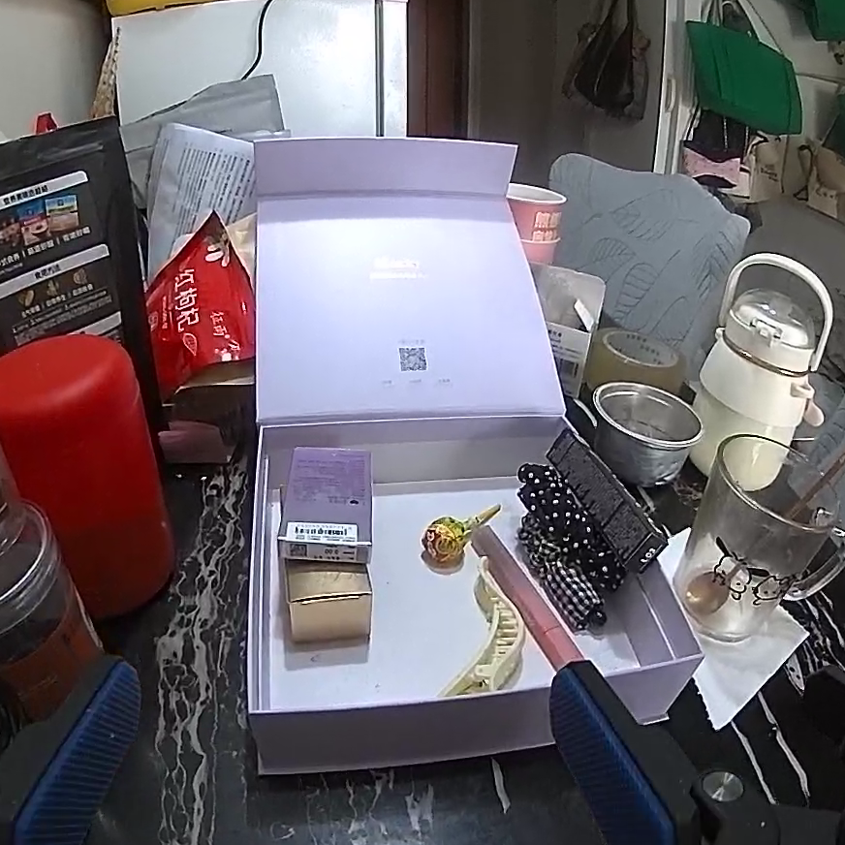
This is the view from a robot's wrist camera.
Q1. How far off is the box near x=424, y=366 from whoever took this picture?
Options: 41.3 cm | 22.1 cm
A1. 41.3 cm

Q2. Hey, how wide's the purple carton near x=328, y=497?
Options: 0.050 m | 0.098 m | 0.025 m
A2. 0.050 m

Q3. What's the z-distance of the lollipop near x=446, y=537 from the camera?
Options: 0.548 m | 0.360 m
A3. 0.360 m

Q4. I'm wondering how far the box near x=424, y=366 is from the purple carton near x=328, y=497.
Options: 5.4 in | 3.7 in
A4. 5.4 in

